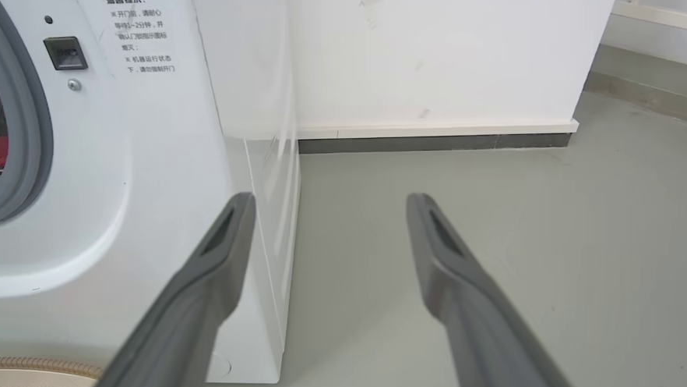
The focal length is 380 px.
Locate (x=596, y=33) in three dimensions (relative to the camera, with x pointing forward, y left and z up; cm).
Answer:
(81.6, -53.3, 33.8)

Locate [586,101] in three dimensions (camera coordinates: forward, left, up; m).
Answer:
(1.190, -0.738, 0.281)

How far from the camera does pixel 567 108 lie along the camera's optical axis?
92.3 centimetres

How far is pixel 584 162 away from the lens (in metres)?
0.95

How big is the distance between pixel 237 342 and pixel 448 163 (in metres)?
0.68

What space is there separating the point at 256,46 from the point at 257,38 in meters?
0.01

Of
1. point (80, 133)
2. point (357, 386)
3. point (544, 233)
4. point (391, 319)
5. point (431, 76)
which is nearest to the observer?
point (80, 133)

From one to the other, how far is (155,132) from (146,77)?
1.61 inches

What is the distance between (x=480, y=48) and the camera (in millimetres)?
833

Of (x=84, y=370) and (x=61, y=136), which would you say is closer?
(x=61, y=136)

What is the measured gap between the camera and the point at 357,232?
78.5 centimetres

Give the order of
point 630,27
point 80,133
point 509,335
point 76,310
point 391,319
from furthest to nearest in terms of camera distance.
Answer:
point 630,27 → point 391,319 → point 76,310 → point 80,133 → point 509,335

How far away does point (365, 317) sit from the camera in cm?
63.8

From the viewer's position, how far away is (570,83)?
888 millimetres

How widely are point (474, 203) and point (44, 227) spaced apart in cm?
75.5

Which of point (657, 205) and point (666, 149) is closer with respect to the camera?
point (657, 205)

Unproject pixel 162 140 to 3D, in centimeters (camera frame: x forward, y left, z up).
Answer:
(26.9, 13.1, 3.8)

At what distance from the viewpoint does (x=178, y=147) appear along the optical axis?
0.27m

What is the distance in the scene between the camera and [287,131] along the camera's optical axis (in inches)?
25.72

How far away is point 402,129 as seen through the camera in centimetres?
94.4

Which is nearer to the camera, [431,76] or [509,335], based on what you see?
[509,335]

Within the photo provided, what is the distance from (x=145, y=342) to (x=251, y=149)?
31.6cm

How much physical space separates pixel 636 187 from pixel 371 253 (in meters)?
0.63
